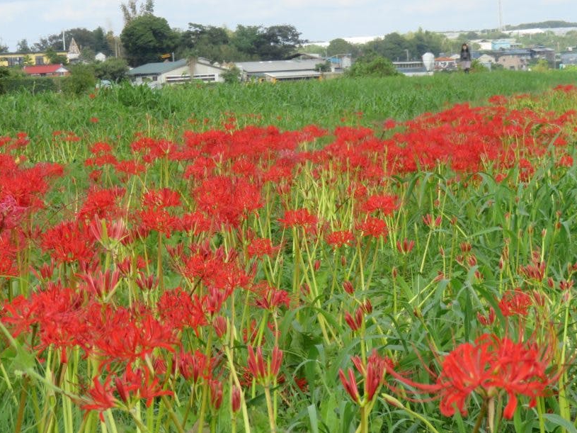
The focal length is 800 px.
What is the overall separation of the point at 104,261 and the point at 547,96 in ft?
50.7

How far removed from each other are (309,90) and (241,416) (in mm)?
18749

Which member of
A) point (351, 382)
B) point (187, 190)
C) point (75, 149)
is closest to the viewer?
point (351, 382)

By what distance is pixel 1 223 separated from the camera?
2322 millimetres

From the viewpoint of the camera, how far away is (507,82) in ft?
90.1

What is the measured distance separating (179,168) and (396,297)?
4.07 meters

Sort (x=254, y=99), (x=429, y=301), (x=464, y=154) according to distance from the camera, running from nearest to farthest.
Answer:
(x=429, y=301) → (x=464, y=154) → (x=254, y=99)

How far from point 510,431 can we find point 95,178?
2.82 metres

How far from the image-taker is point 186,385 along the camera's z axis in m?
2.85

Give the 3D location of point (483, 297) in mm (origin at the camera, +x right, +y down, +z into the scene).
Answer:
(788, 329, 3209)

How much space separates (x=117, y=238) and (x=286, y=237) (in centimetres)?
353

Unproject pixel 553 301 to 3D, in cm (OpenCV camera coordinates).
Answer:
(94, 30, 280)

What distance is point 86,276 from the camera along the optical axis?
156 centimetres

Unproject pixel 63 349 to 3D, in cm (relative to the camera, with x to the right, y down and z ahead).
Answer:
(-39, 23, 140)

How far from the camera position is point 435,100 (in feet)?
57.9

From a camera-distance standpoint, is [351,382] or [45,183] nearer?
[351,382]

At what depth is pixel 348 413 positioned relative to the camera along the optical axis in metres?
2.31

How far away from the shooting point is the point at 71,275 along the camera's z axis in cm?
202

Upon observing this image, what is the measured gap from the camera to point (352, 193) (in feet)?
13.9

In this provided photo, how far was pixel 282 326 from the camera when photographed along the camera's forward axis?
297cm

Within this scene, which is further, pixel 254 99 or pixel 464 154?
pixel 254 99

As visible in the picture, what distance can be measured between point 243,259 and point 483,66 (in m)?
53.7

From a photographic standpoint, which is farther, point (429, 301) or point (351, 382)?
point (429, 301)
